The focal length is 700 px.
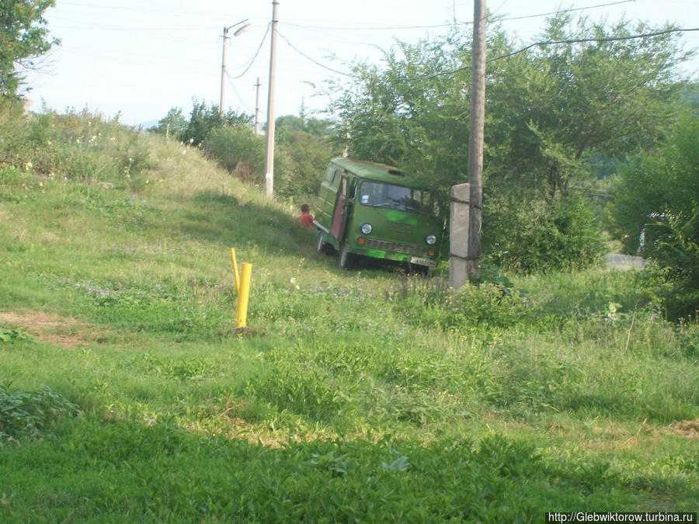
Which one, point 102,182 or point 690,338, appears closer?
point 690,338

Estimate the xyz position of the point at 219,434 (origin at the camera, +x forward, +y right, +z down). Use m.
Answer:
(5.38, -0.99, 1.32)

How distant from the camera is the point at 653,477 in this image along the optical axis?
4598mm

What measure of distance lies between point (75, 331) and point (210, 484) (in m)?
5.71

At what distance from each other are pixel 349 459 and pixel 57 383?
9.83 feet

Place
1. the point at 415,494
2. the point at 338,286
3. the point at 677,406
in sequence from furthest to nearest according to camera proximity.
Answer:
the point at 338,286
the point at 677,406
the point at 415,494

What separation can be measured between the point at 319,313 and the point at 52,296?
13.5ft

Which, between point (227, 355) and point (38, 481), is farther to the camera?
point (227, 355)

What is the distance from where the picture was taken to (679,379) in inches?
281

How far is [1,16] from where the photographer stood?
73.9 ft

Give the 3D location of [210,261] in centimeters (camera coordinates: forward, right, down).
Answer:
(1532, -302, -2)

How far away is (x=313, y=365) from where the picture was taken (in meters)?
7.08

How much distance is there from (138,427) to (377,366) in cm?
281

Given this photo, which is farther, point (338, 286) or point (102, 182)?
point (102, 182)

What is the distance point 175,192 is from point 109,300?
521 inches

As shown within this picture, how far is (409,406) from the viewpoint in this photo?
645 cm

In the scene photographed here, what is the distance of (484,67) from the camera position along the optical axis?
543 inches

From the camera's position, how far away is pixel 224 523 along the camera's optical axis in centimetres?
362

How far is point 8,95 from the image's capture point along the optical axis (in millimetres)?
23453

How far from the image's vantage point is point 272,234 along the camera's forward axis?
20.2 m

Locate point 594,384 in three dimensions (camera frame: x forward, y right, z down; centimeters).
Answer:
(699, 243, 122)

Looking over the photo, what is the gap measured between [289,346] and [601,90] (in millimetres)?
10921

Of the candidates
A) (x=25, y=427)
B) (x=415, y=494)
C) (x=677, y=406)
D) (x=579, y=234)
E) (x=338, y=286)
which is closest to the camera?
(x=415, y=494)
